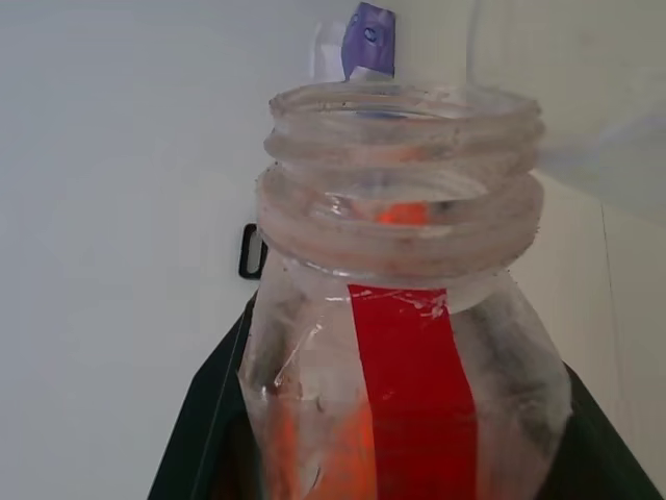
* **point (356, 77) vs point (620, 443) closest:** point (620, 443)
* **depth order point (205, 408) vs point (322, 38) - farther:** point (322, 38)
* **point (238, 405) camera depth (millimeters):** 64
